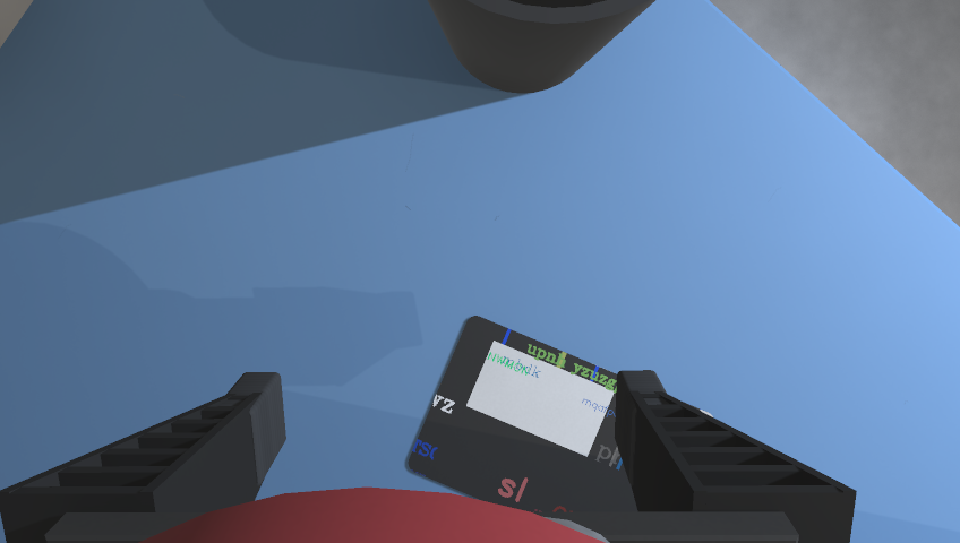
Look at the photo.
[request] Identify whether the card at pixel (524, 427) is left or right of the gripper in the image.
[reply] right
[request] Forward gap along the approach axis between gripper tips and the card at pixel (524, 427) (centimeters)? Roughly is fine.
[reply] ~7 cm
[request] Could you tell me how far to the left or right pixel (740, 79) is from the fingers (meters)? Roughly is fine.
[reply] right 0.09 m
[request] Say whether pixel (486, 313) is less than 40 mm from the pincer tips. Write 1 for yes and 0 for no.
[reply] 0
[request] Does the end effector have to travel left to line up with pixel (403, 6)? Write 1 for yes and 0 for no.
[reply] 1
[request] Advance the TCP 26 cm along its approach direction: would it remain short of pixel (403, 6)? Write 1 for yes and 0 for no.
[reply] 0
